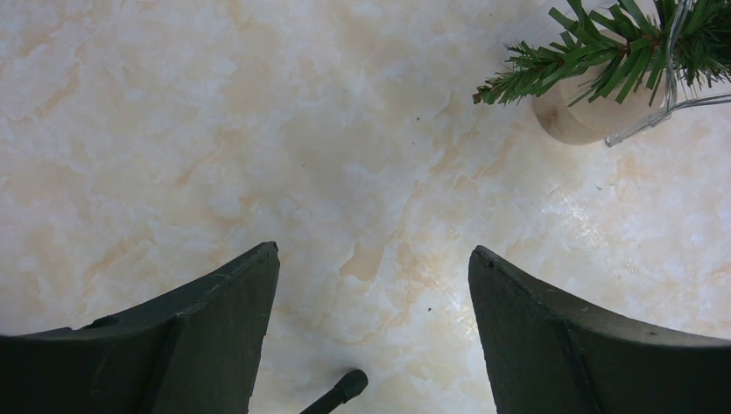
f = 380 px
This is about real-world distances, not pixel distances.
Tell me the distance between the point at <146, 239> and the point at <64, 69>.
Answer:
0.166 m
How far away from the viewer does the point at <146, 239> sit?
Answer:
0.325 m
Work out how far the point at <183, 386> is from the camera's viewpoint.
Answer:
0.078 m
Tell me the distance from the viewpoint to the point at <64, 69>.
Answer:
0.329 m
What distance is the point at <381, 173> from the camera at?
Answer:
0.316 m
Camera distance of the point at <382, 263>?
Answer:
0.316 m
Is the point at <318, 80> nearer than 0.2 m to the camera or not? Answer yes or no.
Answer:
no
Report the depth value at the point at <505, 18>.
Answer:
0.312 m
